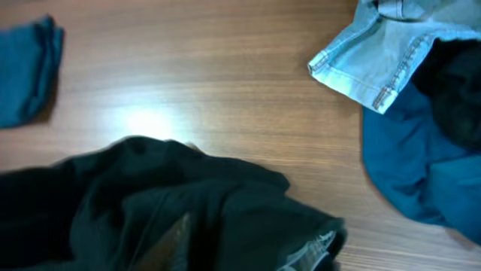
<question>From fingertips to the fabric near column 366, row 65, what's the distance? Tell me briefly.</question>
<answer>Looks like 390 mm.</answer>
